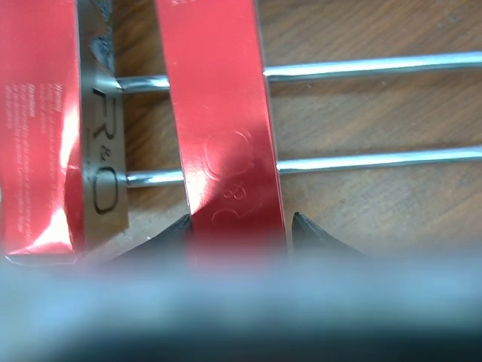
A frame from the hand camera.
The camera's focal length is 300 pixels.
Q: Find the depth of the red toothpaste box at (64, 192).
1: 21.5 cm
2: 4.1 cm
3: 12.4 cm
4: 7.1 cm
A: 3: 12.4 cm
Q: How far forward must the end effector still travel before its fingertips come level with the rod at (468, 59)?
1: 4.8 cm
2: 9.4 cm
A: 2: 9.4 cm
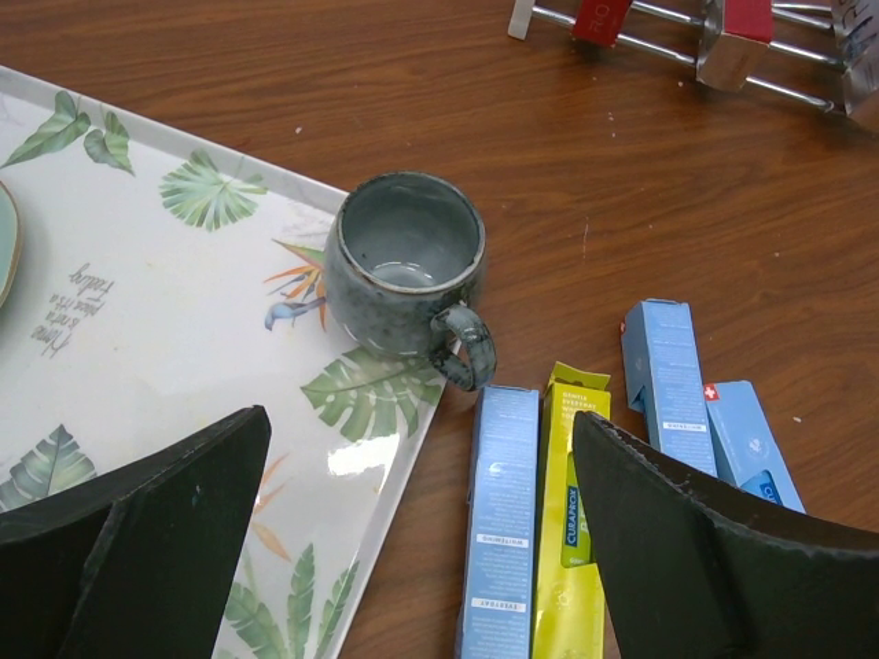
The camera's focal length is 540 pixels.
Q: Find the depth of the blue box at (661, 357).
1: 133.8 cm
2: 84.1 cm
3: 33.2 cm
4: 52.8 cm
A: 3: 33.2 cm
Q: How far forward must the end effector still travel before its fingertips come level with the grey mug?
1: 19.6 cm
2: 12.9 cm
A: 1: 19.6 cm
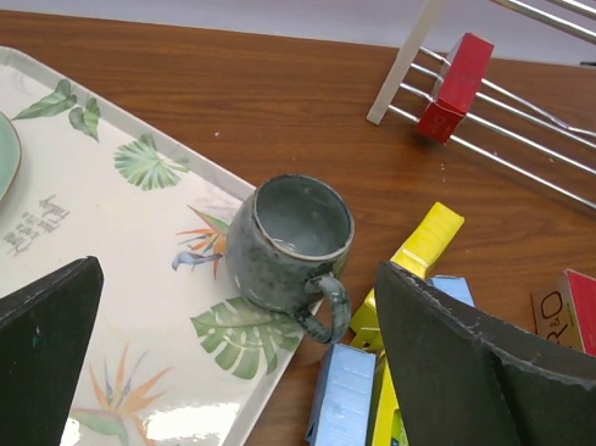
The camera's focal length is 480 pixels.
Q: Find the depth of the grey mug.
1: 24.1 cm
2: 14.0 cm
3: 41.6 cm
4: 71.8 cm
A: 3: 41.6 cm
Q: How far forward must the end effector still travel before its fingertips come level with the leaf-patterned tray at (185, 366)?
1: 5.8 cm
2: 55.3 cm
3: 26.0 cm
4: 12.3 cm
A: 1: 5.8 cm
